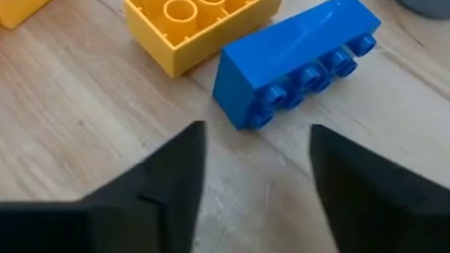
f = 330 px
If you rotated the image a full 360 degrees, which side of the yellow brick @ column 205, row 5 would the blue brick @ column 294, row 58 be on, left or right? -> Right
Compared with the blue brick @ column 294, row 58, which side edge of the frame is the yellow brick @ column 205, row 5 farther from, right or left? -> Right
